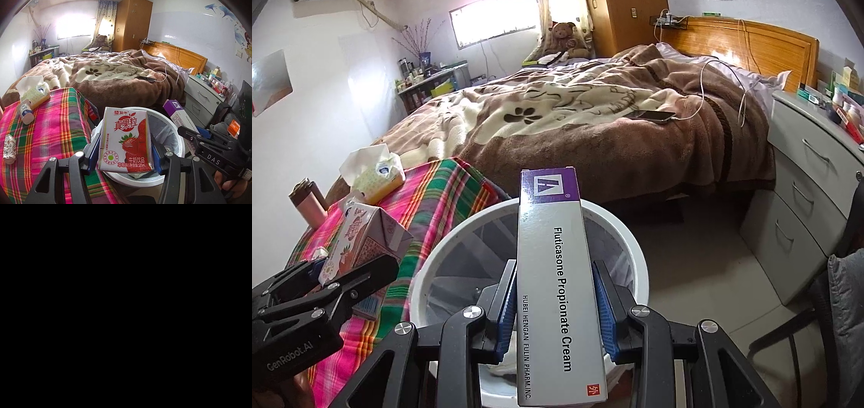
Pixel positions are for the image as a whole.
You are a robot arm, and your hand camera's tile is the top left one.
The camera sees the strawberry milk carton at (x=125, y=141) at a depth of 9.2 cm.
The camera sees the surface at (x=128, y=170) at a depth of 7.5 cm.
The camera sees the surface at (x=112, y=130) at a depth of 9.7 cm.
The camera sees the surface at (x=143, y=144) at a depth of 9.2 cm.
The camera sees the surface at (x=55, y=97) at a depth of 30.9 cm.
The camera sees the surface at (x=122, y=30) at a depth of 150.0 cm.
The range from the camera to the surface at (x=199, y=100) is 64.1 cm.
The surface at (x=146, y=161) sits 8.2 cm from the camera.
